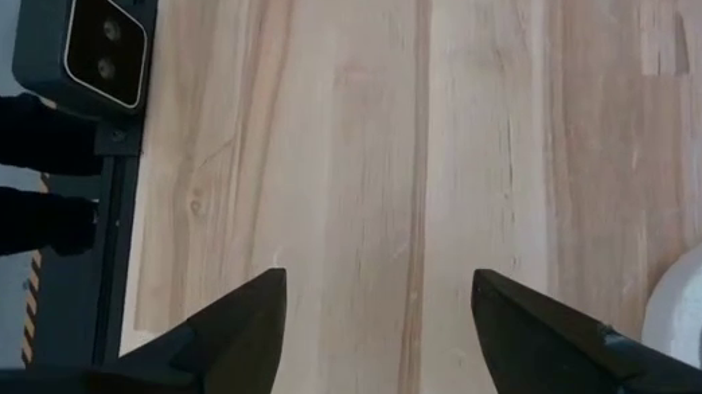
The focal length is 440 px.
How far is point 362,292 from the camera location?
186mm

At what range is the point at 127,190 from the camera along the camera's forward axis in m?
0.210

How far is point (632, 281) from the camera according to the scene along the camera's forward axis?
0.566 ft

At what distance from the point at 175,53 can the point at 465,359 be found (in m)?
0.199

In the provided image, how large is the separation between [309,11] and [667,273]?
0.626ft

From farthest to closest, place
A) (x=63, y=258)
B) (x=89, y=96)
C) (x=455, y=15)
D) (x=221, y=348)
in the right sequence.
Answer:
(x=63, y=258) → (x=455, y=15) → (x=89, y=96) → (x=221, y=348)

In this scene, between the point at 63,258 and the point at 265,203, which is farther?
the point at 63,258

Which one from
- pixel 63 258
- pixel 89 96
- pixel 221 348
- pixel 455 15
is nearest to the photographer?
pixel 221 348

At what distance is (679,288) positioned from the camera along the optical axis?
0.158m

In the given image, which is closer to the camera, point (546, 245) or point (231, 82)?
point (546, 245)

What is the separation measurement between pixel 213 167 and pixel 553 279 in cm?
15.8

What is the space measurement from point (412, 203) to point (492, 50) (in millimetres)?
77

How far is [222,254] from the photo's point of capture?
198 mm

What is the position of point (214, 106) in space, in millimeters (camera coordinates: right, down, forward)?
(-67, -44, 210)

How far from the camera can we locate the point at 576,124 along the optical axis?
185 millimetres

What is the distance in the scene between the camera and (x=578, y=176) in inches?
7.15

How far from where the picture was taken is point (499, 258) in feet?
0.594

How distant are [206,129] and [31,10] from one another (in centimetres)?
8.2

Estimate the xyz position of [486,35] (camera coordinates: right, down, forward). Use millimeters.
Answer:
(60, -72, 197)

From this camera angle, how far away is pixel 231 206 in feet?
0.659

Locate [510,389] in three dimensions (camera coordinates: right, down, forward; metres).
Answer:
(0.032, 0.038, 0.086)

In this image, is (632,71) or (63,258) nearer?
(632,71)

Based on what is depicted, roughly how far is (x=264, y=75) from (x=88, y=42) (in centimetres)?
7.4
